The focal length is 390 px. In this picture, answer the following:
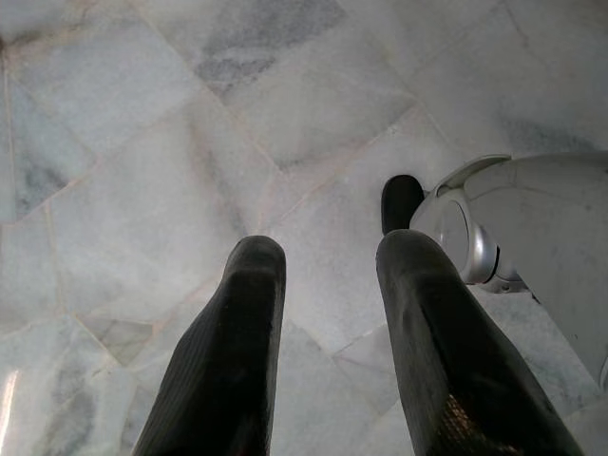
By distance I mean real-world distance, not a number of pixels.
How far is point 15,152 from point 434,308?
818 millimetres

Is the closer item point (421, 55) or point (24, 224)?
point (421, 55)

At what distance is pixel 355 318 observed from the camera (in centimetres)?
65.9

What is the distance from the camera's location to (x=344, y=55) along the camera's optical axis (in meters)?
0.627

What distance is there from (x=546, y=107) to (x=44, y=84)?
839mm

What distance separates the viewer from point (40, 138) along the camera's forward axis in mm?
667

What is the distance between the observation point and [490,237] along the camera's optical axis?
10.26 inches

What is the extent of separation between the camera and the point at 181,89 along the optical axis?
646 mm

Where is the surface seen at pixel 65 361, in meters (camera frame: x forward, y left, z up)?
(0.698, 0.441, -0.246)

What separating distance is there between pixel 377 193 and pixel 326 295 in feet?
0.636

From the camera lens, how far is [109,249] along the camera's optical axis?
678 mm

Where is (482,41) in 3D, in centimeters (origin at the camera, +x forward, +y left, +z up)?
(61.4, -28.0, 29.6)

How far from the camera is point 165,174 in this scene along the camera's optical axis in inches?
26.03

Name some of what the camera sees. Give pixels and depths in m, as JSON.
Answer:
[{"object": "pale veined marble floor tiles", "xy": [142, 142], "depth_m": 0.659}]

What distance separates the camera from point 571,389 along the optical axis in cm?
65.8

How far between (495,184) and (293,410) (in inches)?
22.87
